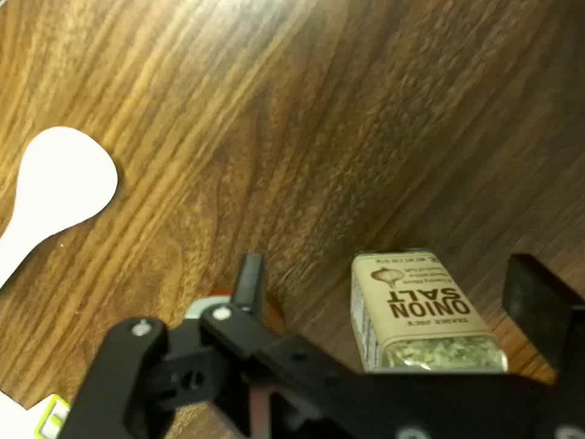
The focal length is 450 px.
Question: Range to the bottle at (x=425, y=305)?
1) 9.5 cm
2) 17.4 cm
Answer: 2

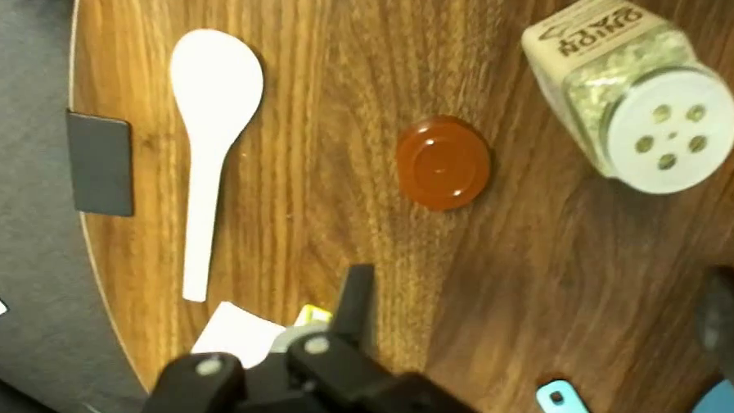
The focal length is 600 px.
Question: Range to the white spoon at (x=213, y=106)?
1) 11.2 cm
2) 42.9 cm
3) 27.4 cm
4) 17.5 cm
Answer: 3

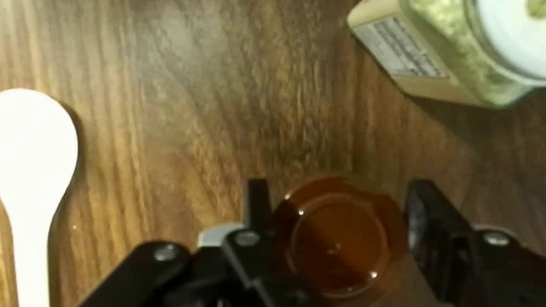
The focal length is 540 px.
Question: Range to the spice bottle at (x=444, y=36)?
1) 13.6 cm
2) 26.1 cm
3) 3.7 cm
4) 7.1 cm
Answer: 1

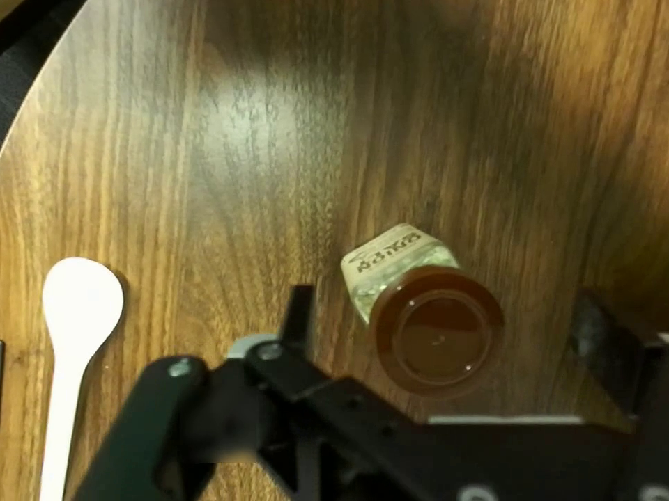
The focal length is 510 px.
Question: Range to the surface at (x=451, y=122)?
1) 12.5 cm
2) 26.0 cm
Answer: 2

